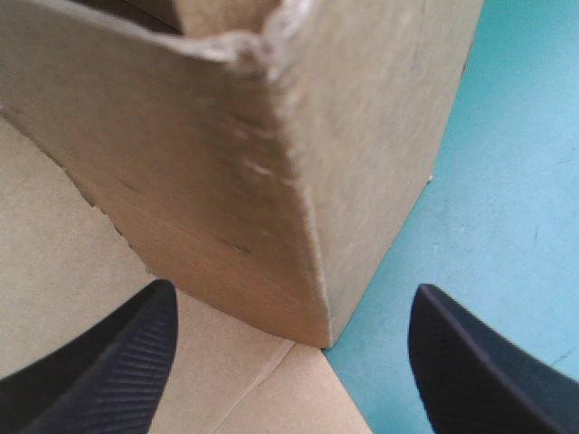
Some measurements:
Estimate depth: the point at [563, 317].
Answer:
19.6 cm
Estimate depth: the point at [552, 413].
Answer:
6.5 cm
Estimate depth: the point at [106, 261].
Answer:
22.7 cm
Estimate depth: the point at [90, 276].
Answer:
22.4 cm
